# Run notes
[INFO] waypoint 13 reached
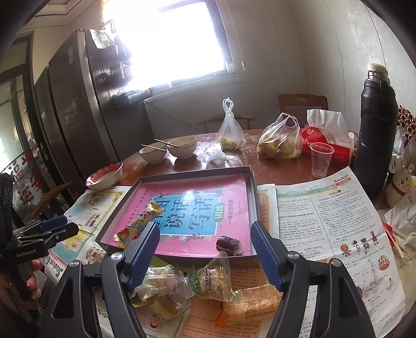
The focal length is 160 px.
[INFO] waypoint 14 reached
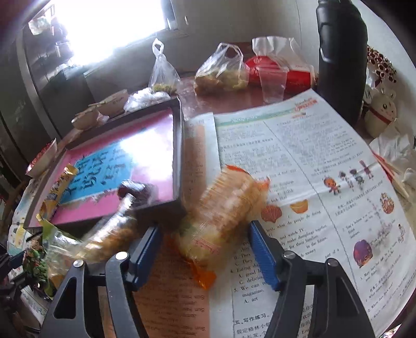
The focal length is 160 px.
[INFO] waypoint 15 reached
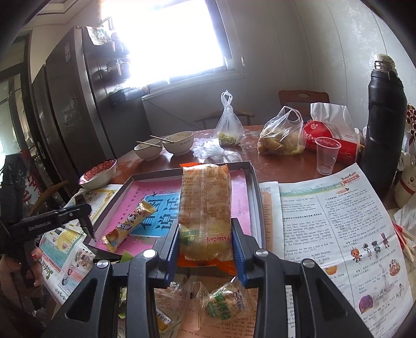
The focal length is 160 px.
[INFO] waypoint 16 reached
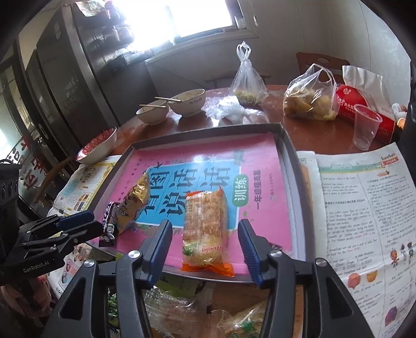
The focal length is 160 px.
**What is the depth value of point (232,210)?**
About 0.182 m

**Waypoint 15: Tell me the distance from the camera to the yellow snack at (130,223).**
About 0.251 m

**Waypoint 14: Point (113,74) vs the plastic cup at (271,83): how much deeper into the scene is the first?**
About 0.667 m

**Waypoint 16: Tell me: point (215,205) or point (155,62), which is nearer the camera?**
Point (215,205)

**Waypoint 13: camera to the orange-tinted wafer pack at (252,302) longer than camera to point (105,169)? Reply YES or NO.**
NO

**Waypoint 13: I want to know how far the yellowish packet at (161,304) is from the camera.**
About 0.155 m

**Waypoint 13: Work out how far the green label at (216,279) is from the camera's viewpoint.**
About 0.163 m

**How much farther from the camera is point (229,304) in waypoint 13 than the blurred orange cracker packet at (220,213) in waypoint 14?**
0.034 m

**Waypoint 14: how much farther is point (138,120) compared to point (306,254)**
About 0.174 m

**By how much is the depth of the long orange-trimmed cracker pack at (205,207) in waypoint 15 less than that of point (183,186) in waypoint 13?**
0.281 m

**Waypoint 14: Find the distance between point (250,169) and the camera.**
About 0.170 m

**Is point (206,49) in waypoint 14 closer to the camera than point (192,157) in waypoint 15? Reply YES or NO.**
NO

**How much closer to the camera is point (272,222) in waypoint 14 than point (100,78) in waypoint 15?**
0.599 m

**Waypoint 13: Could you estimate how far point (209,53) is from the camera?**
About 1.055 m

